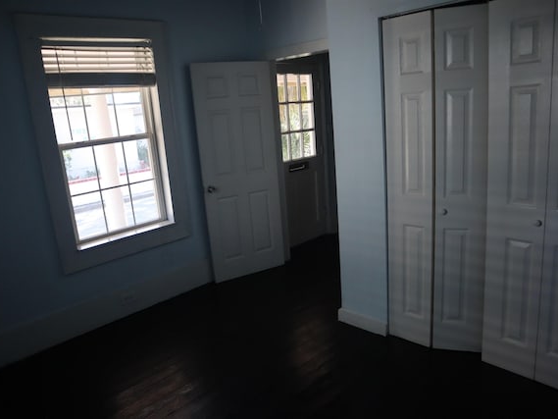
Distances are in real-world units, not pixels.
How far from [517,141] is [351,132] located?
1004 millimetres

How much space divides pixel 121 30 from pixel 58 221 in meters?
1.56

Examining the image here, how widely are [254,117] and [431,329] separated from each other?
249cm

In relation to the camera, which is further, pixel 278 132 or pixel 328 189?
pixel 328 189

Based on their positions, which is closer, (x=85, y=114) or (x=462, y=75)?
(x=462, y=75)

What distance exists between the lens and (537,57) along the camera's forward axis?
7.25 feet

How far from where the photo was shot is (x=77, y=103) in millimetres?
3367

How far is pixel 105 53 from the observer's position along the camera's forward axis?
11.4 ft

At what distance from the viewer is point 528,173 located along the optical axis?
2352 millimetres

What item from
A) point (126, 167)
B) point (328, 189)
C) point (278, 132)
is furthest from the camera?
point (328, 189)

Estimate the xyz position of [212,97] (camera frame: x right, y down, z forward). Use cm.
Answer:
(-61, -102, 405)

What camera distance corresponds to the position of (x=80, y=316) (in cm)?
345

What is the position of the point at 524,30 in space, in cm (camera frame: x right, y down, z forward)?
(121, -88, 223)

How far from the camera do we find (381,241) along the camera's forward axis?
303 cm

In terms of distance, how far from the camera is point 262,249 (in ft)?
14.9

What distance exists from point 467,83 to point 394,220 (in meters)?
0.93

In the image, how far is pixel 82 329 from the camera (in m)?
3.47

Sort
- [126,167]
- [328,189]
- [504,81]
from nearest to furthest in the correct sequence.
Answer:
[504,81]
[126,167]
[328,189]

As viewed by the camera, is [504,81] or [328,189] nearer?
[504,81]

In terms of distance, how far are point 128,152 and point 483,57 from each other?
2.72 meters

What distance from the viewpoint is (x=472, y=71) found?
2.48 meters

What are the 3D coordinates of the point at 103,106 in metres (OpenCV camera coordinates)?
(-1.40, -0.82, 3.52)

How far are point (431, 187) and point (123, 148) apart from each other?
2441 millimetres
